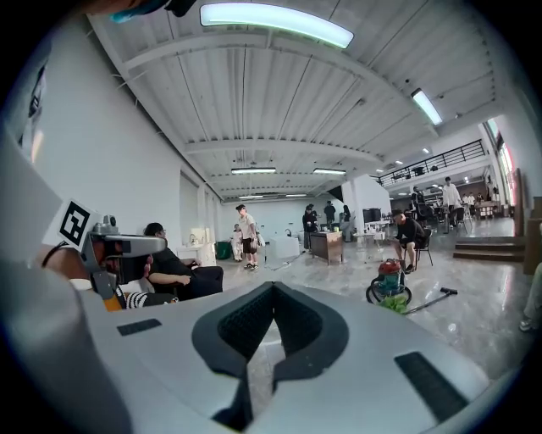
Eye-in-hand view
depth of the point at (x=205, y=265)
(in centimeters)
Maybe 230.1 cm.
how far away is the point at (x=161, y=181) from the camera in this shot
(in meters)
Maybe 1.727 m.
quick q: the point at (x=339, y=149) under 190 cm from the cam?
no
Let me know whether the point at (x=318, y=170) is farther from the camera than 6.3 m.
no
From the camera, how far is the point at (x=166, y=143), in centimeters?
It's about 175.9 cm away.
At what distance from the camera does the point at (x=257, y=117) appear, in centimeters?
The point at (x=257, y=117) sits about 185.9 cm away.
